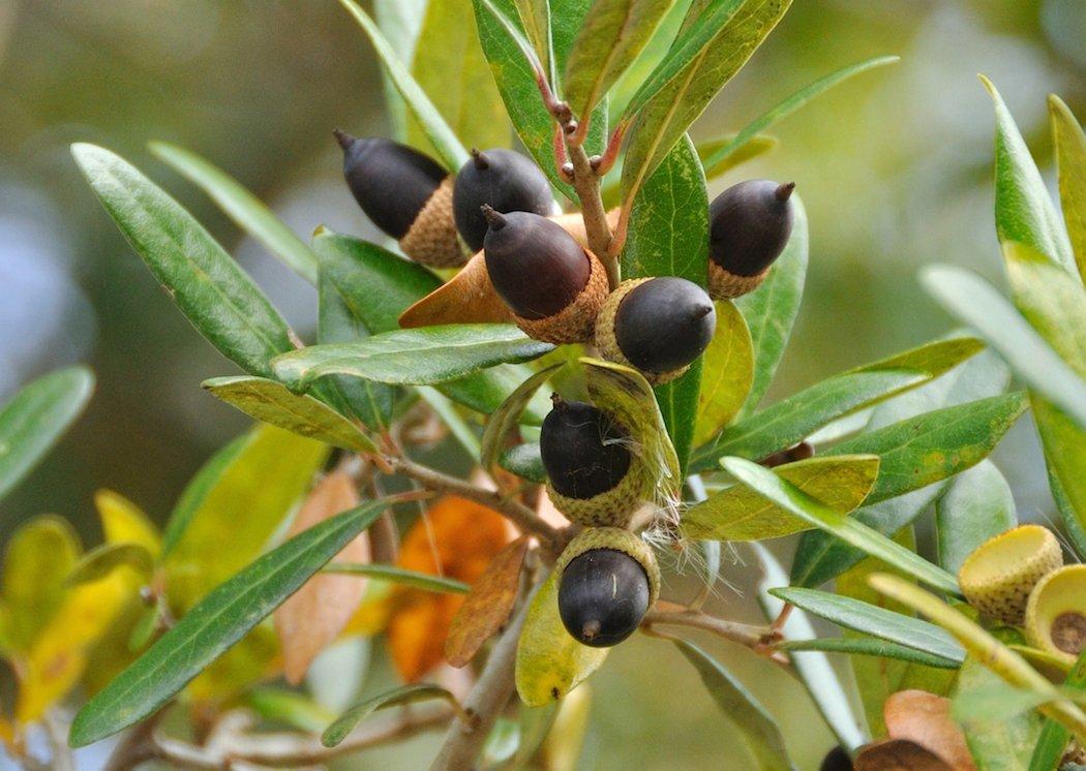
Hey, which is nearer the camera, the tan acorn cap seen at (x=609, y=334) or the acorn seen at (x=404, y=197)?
The tan acorn cap.
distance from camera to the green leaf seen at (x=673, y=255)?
22.1 cm.
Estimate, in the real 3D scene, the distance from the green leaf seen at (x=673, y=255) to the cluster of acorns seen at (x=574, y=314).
1.7 cm.
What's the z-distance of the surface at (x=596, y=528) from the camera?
22.4 cm.
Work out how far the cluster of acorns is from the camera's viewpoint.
21.2 cm.
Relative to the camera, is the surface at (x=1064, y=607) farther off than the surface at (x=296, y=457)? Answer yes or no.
No.
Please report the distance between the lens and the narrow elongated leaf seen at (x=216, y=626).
23.6 cm.
